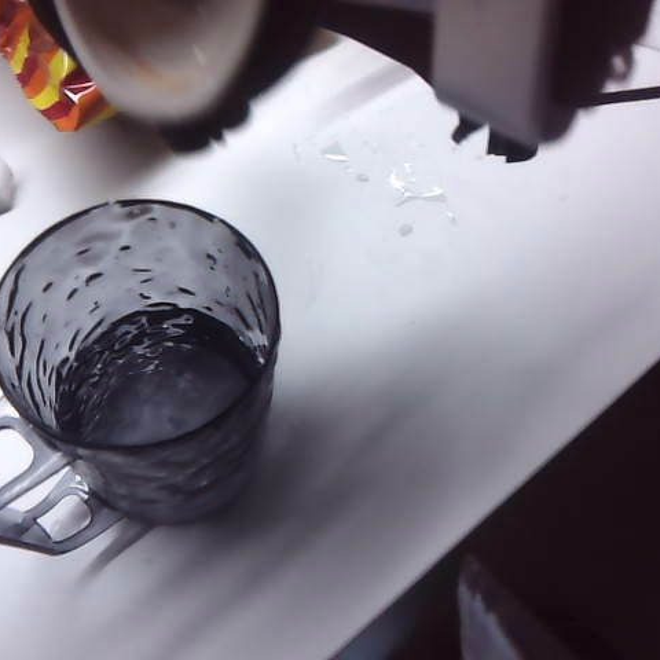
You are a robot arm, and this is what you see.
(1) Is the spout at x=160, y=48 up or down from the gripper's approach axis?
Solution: up
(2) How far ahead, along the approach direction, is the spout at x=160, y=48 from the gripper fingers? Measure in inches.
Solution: 2.1 inches
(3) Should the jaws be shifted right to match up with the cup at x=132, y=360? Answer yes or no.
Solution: no
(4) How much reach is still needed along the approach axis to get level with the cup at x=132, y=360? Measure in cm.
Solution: 14.1 centimeters
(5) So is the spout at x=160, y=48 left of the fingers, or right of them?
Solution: left
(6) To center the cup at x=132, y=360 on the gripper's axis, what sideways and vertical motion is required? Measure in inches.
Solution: 1.8 inches left; 1.9 inches down
